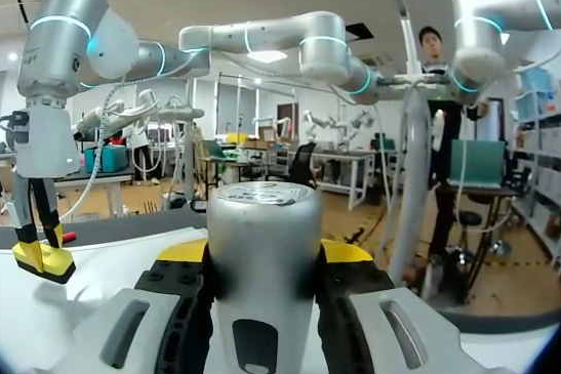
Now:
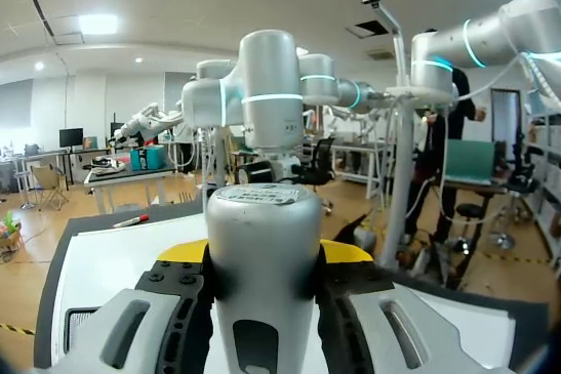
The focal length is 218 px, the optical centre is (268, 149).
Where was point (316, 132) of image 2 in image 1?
[292, 141]
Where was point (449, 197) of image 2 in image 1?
[445, 204]
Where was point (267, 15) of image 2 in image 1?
[248, 12]
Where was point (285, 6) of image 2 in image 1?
[268, 3]
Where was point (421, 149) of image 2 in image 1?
[436, 146]
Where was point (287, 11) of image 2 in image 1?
[270, 9]
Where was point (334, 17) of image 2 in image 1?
hidden
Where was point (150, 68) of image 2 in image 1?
hidden
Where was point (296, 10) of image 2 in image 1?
[280, 8]
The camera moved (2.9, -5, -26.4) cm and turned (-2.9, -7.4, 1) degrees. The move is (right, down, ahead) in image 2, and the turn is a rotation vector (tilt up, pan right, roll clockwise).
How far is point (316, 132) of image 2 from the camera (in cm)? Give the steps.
Match in image 1: (292, 141)
Lens distortion: small
With the camera's turn undone = (292, 141) rotated by (2.9, 7.4, -1) degrees = (321, 129)
Disparity in x = 321 - 316 = 5 px, too small to triangulate
Depth ≈ 464.2 cm
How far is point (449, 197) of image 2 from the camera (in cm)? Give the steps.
Match in image 1: (445, 204)
Lens distortion: too large to triangulate
Depth ≈ 123.6 cm
